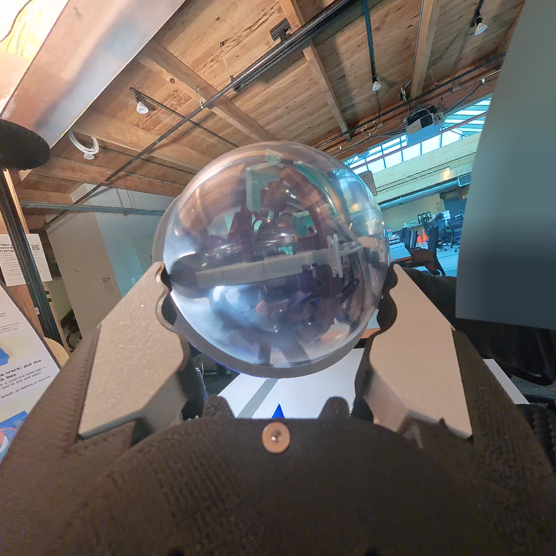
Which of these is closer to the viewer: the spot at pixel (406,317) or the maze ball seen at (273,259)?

spot at pixel (406,317)

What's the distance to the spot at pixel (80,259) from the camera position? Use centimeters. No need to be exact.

482

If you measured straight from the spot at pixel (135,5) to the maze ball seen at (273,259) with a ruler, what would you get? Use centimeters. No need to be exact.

190

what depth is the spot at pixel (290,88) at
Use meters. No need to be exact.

3.35

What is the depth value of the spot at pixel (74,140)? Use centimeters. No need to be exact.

269

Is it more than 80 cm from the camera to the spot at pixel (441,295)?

nope

